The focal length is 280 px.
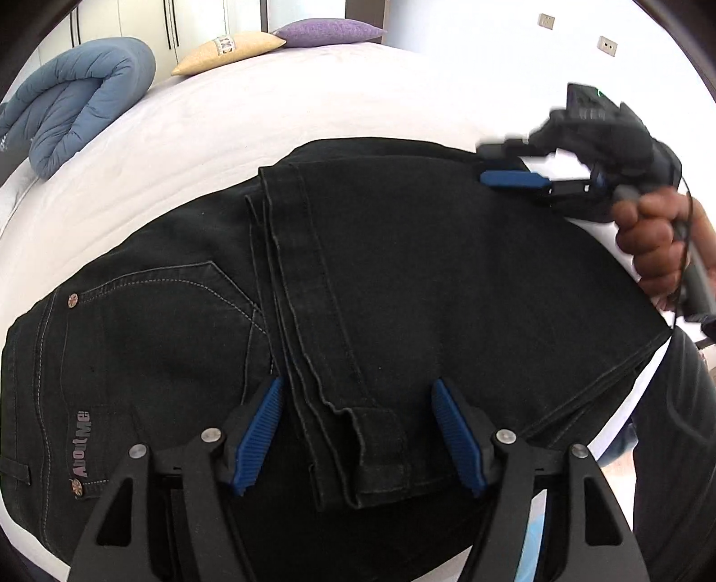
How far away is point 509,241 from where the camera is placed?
15.2 cm

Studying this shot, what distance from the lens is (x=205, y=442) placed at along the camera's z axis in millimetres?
66

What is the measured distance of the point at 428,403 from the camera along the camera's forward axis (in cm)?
11.3

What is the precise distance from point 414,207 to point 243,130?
317 millimetres

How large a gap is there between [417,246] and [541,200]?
11.8 centimetres

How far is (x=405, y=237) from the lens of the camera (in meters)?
0.149

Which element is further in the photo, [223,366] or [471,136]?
[471,136]

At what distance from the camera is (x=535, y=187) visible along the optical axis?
164 millimetres

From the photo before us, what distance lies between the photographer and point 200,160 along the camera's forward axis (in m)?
0.285

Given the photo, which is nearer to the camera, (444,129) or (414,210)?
(414,210)

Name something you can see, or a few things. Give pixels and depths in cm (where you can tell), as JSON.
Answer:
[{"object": "white bed", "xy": [266, 115], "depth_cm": 34.7}, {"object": "yellow pillow", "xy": [231, 50]}, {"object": "purple pillow", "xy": [325, 30]}, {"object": "black pants", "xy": [402, 268], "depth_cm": 14.2}, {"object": "rolled blue duvet", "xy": [73, 102]}]

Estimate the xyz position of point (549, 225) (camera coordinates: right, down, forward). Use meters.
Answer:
(0.135, -0.048, 0.159)

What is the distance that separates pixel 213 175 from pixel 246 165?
1.57 inches

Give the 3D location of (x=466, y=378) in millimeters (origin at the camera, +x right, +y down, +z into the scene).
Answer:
(51, 41, 118)

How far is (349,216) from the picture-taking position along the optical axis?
0.154 meters

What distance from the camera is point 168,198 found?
0.247 m

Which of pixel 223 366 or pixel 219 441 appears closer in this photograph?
pixel 219 441

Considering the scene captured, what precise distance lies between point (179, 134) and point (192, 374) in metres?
0.440
